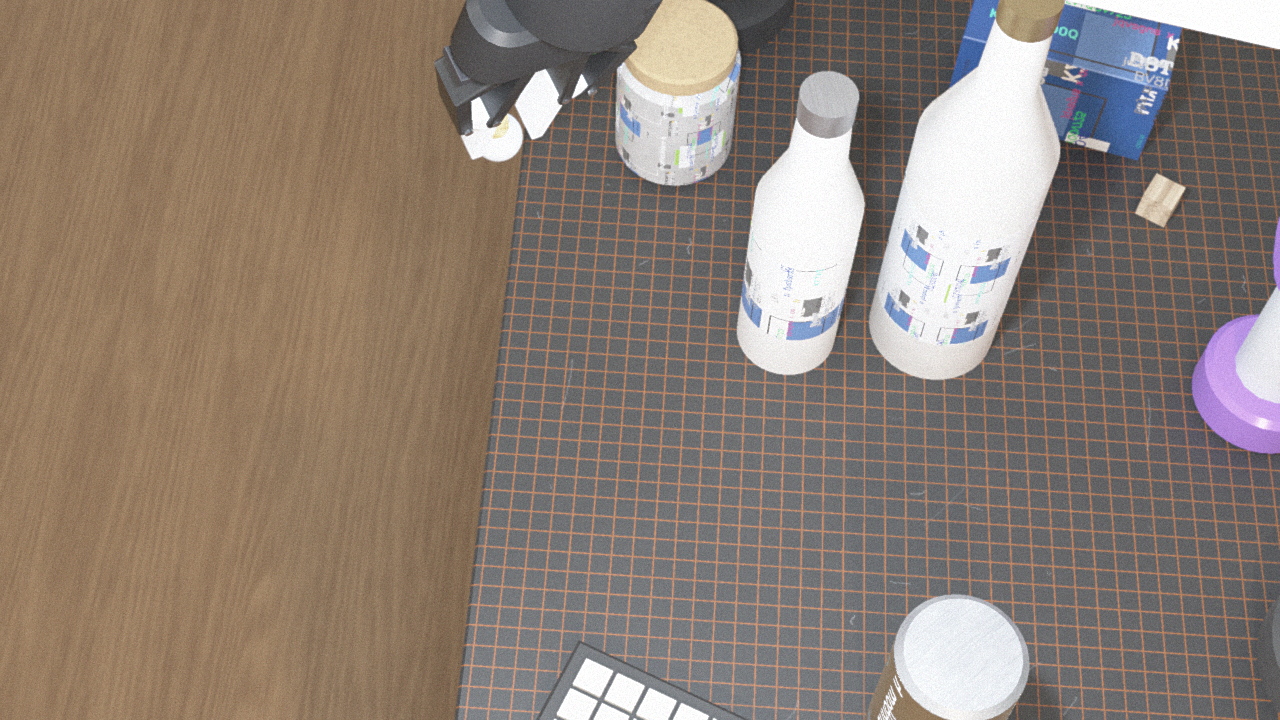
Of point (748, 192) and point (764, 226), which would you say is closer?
point (764, 226)

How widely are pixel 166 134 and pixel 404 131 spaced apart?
0.299 metres

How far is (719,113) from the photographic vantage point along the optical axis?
1.135m

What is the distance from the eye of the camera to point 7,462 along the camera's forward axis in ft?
6.921

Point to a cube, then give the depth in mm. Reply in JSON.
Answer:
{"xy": [1160, 200], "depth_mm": 1171}

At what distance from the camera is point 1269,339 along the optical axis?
1045 millimetres

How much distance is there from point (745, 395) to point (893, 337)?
9.4cm

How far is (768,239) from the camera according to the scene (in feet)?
3.331

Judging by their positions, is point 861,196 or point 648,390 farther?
point 648,390

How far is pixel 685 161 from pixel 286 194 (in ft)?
4.066

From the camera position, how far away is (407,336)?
220.8 centimetres

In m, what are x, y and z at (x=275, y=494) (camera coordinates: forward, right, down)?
(2.099, -0.411, 0.152)

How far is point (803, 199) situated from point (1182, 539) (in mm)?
308

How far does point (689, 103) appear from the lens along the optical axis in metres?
1.115

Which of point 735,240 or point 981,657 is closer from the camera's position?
point 981,657

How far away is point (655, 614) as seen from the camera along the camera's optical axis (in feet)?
3.416

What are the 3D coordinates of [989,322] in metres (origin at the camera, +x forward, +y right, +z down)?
(1.081, 0.203, -0.022)

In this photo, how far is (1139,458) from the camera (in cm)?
110.0
